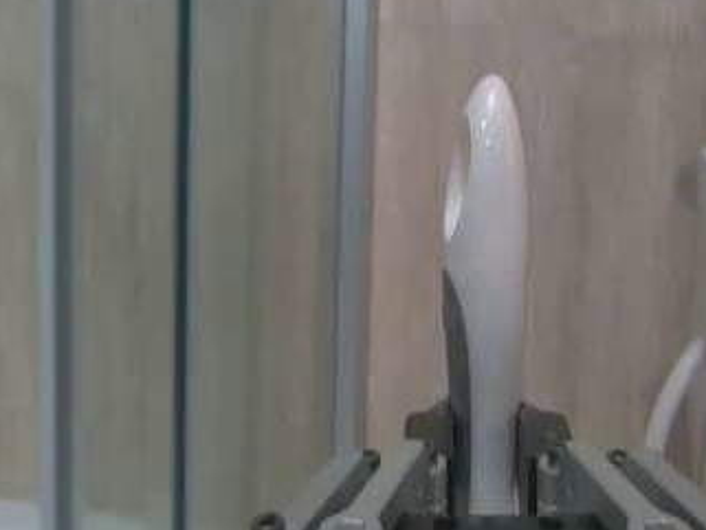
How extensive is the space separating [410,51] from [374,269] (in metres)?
0.19

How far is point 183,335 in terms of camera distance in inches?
17.73

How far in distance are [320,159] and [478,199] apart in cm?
61.6

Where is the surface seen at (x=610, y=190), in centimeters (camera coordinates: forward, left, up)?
(74.7, -28.0, 6.1)

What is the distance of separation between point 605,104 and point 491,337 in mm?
635

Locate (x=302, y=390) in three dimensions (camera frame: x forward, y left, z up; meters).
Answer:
(0.764, 0.049, -0.096)

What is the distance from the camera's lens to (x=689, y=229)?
733mm

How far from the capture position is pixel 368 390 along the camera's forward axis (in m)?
0.82

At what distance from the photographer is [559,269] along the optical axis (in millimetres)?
768

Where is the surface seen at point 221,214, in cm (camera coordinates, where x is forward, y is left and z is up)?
(52.6, 9.1, 2.8)

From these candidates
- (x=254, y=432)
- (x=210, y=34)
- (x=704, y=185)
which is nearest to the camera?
(x=210, y=34)

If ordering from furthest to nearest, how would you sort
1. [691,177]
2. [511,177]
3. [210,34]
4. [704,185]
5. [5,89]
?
1. [5,89]
2. [691,177]
3. [704,185]
4. [210,34]
5. [511,177]

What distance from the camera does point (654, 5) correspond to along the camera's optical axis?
2.348ft

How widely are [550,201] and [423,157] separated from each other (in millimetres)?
146

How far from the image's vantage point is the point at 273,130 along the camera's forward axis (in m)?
0.65

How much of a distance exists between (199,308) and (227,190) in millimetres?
77

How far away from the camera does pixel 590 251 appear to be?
759 millimetres

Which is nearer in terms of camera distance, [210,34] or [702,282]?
[210,34]

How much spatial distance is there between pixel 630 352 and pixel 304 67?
0.42 meters

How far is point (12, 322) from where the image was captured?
3.050 ft

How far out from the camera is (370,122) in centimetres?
79.4

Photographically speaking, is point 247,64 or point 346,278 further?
point 346,278
